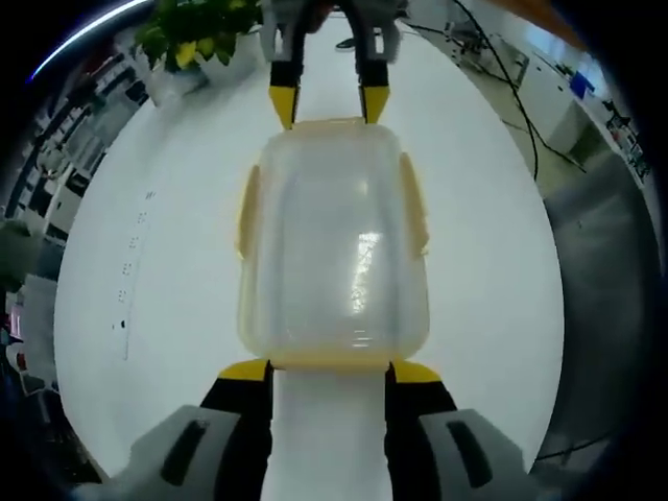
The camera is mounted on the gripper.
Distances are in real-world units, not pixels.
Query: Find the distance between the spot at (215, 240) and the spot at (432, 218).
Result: 0.229 metres or so.
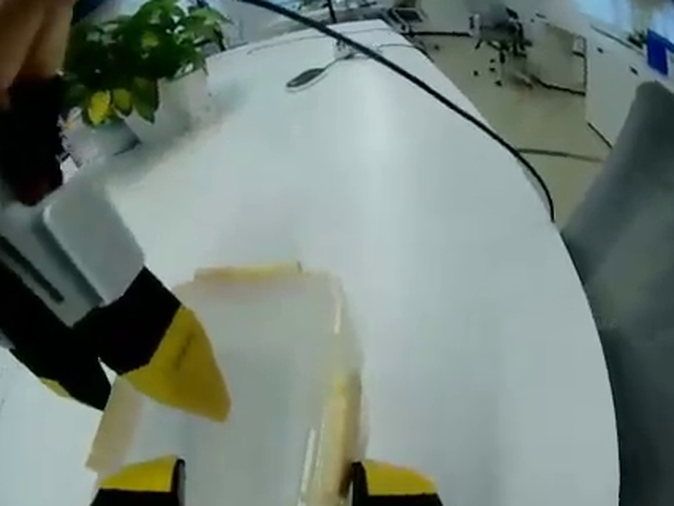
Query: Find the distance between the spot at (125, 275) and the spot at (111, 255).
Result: 0.007 metres or so.
